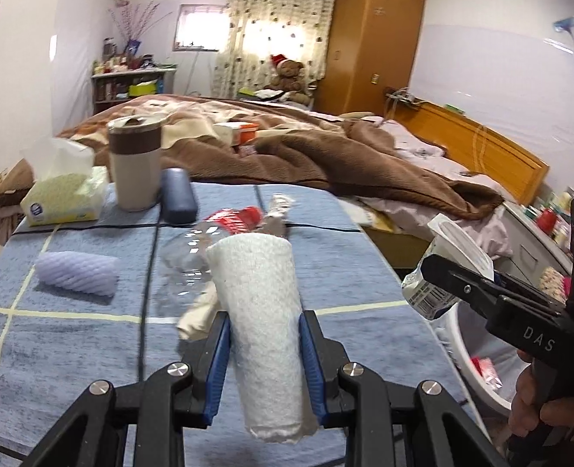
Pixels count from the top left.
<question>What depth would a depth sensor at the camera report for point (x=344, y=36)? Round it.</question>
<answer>It's about 72 inches away.</answer>
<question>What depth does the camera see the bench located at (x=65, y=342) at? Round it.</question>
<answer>I'd estimate 7 inches.</answer>
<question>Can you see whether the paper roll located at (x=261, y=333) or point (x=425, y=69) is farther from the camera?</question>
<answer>Point (x=425, y=69) is deeper.</answer>
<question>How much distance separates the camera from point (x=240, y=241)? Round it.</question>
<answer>About 5 inches from the camera.</answer>
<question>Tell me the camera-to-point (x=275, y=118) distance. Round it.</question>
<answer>That's 41 inches.</answer>
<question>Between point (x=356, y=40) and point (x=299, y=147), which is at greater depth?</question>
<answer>That's point (x=356, y=40).</answer>
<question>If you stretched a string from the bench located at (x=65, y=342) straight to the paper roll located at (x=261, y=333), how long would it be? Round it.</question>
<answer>About 8 inches.</answer>
